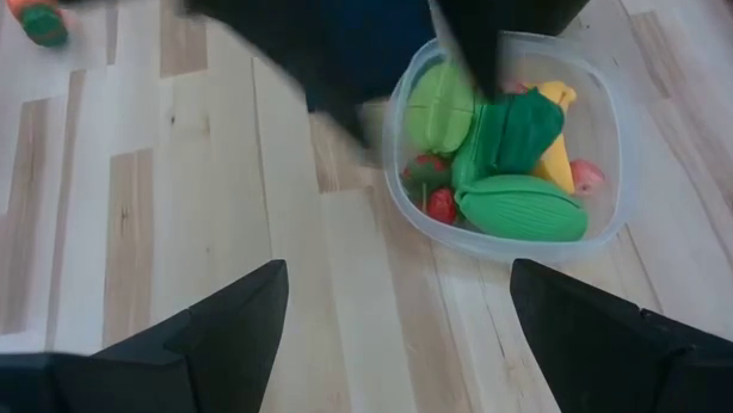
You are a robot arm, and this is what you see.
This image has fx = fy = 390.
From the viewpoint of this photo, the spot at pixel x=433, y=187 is 286 mm away.
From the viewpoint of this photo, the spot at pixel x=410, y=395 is 267 mm away.
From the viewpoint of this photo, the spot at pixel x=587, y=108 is 331 mm away.
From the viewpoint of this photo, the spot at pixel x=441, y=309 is 285 mm away.
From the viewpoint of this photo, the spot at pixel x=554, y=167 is 279 mm away.
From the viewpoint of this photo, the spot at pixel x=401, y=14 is 358 mm away.
